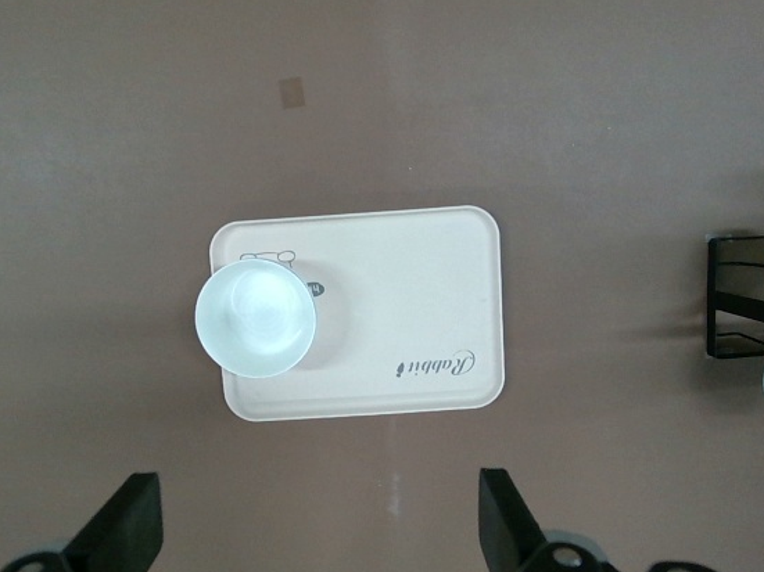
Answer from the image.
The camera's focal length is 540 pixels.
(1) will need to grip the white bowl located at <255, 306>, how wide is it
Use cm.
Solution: That'd be about 11.8 centimeters.
